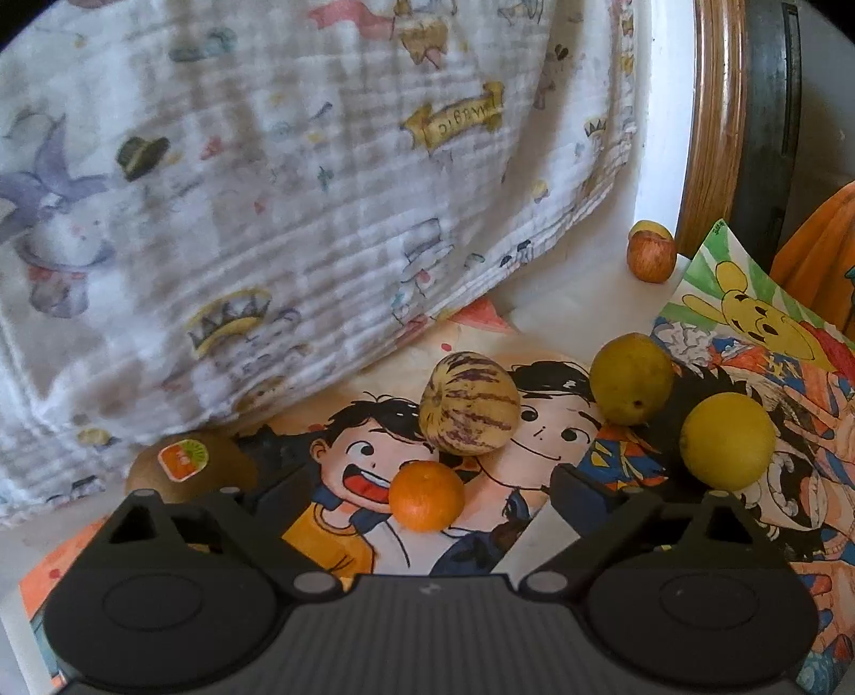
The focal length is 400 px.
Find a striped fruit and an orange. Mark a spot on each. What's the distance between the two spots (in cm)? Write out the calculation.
Striped fruit: pixel (470, 399), depth ~ 18.2 cm
Orange: pixel (426, 493), depth ~ 16.4 cm
Difference across the image ~ 4.4 cm
Depth difference = 18.2 - 16.4 = 1.8 cm
Distance = sqrt(difference across the image**2 + depth difference**2) = sqrt(4.4**2 + 1.8**2) = 4.8 cm
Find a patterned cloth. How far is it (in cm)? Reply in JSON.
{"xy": [239, 203], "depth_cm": 12.1}
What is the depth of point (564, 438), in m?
0.221
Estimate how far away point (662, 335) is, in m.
0.318
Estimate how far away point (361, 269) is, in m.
0.178
